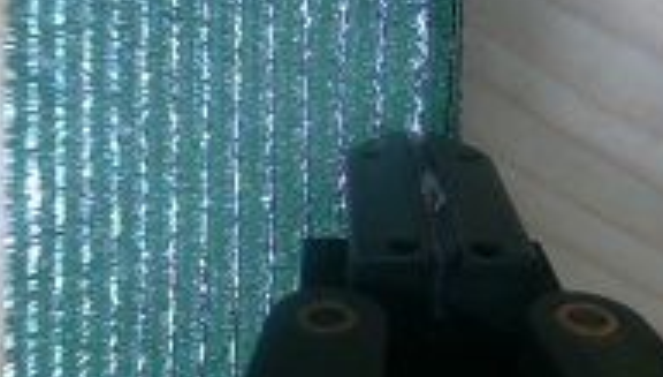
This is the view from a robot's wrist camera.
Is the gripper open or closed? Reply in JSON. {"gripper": "closed"}
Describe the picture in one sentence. A dark gripper is seen up close in front of a shiny green striped sheet, with a pale surface to the right.
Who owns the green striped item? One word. Unknown
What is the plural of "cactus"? Cacti or cactuses
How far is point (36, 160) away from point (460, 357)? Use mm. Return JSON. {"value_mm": 99}
